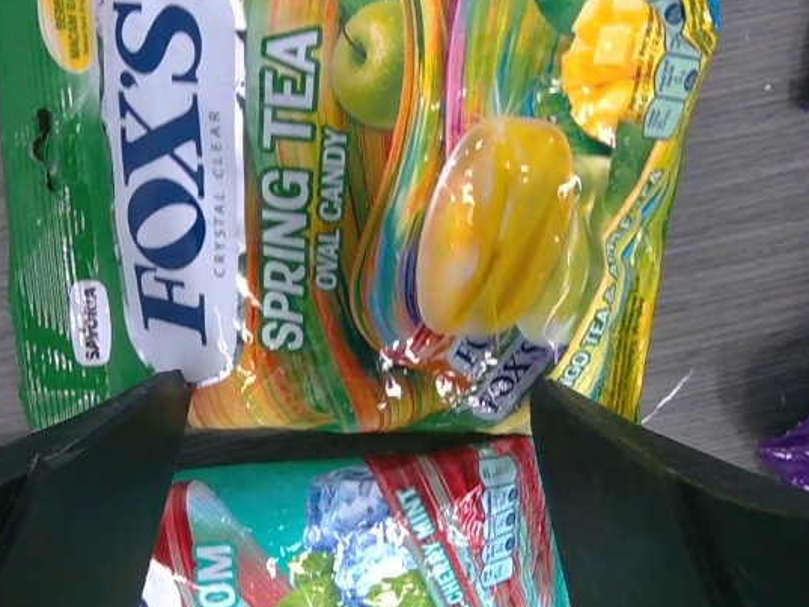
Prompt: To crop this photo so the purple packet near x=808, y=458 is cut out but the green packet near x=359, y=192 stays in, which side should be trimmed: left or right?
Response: right

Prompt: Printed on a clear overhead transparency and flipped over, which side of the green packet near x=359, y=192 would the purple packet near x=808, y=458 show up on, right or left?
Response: left

